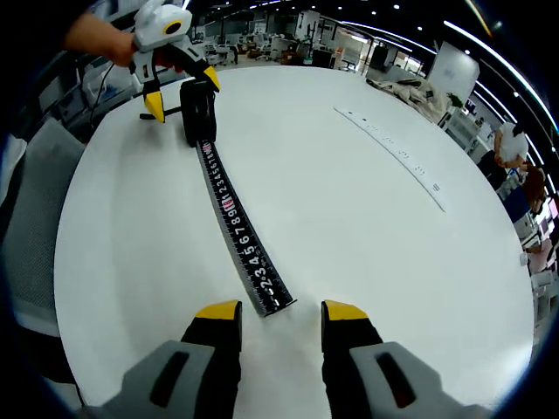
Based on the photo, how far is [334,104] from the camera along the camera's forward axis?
0.35 meters

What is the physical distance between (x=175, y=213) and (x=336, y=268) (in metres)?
0.16

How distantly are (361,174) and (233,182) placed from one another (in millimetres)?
161

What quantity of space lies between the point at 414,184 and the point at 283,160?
8.14 inches

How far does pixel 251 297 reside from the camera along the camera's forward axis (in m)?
0.13

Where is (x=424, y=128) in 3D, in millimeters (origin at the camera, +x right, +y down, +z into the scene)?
(463, -283, 420)

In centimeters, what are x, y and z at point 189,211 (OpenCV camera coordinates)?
(-9.2, -0.4, 16.7)

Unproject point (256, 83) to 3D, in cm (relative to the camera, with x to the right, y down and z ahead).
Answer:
(-7.0, -34.7, 39.2)

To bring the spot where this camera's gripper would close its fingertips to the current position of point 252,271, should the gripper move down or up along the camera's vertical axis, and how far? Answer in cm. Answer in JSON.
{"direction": "up", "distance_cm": 2.0}

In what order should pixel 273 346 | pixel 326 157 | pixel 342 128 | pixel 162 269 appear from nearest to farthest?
pixel 273 346, pixel 162 269, pixel 326 157, pixel 342 128

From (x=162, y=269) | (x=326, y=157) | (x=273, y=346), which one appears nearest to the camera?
(x=273, y=346)

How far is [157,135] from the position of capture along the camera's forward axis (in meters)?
0.24

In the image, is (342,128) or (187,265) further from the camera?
(342,128)

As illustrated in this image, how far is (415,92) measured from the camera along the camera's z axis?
0.55 m

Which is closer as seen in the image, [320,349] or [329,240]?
[320,349]

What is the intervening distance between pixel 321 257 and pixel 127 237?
0.645ft

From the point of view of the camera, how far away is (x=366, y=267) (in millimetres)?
155

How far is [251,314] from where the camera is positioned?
0.12 meters

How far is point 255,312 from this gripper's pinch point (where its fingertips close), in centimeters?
2.8

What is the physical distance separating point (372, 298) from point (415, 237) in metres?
0.10

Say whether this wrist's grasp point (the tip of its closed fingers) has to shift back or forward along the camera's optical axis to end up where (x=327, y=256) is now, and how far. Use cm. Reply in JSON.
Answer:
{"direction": "forward", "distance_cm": 3.3}

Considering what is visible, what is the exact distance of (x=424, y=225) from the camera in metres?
0.19

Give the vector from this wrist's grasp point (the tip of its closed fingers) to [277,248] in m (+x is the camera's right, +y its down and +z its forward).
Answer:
(-0.009, -0.034, 0.032)

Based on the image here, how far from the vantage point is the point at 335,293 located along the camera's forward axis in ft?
0.46

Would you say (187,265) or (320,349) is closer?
(320,349)

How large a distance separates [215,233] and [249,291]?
6.0 centimetres

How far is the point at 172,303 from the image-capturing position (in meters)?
0.12
